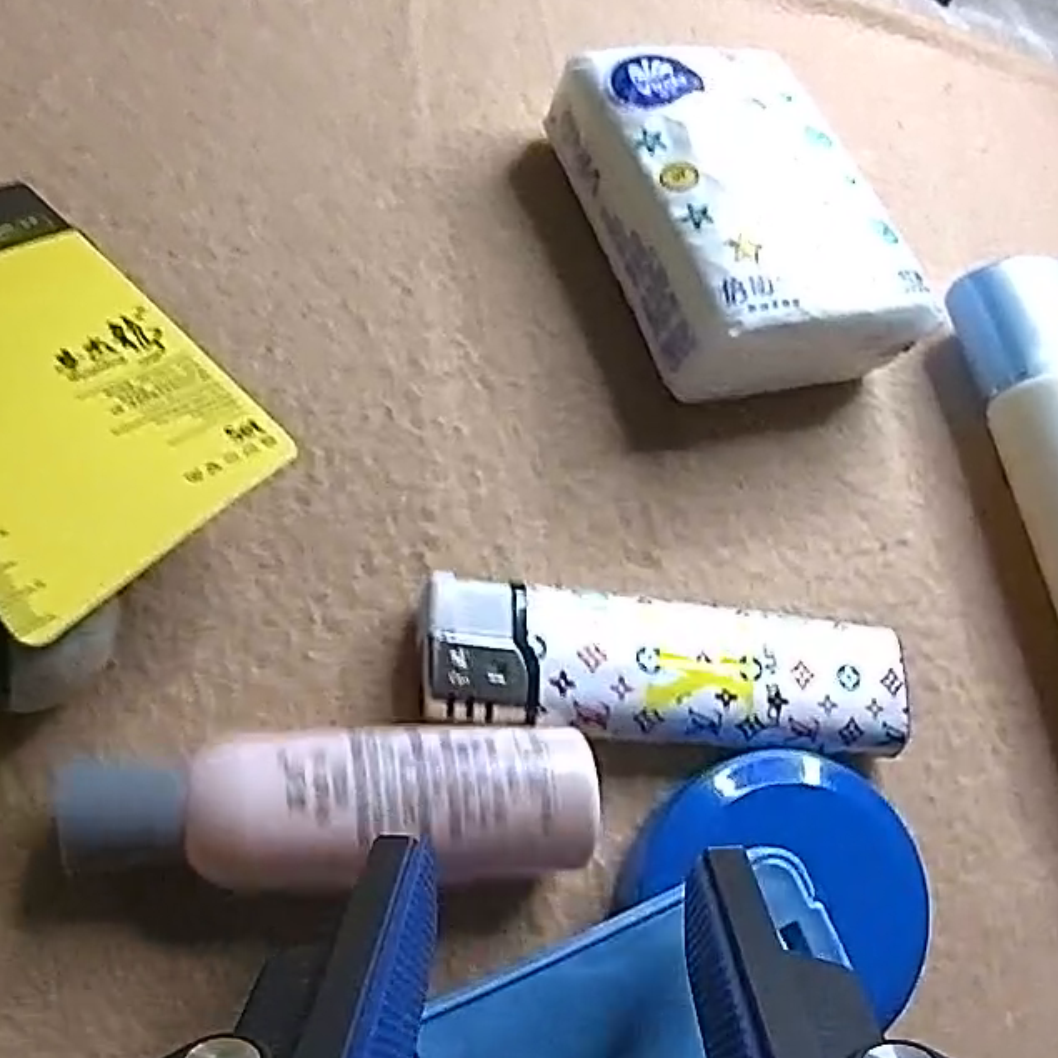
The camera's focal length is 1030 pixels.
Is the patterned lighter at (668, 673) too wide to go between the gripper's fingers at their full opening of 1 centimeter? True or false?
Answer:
True.
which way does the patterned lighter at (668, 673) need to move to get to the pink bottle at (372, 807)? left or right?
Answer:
Left.
